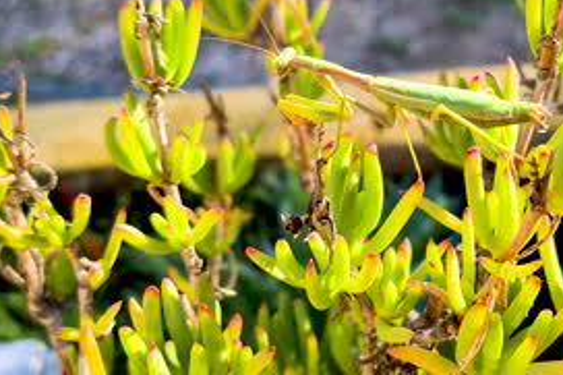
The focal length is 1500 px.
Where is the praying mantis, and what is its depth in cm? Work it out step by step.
Pixel: (402, 96)
Edge pixels: (276, 71), (549, 117)
Apparent size = √((549 - 276)² + (117 - 71)²) = 277 px
True size ≈ 6.8 cm
Depth = focal length × true size / apparent size = 1500 × 6.8 / 277 = 36.8 cm
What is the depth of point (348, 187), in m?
0.368
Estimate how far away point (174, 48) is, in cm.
40.7
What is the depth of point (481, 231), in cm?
35.0
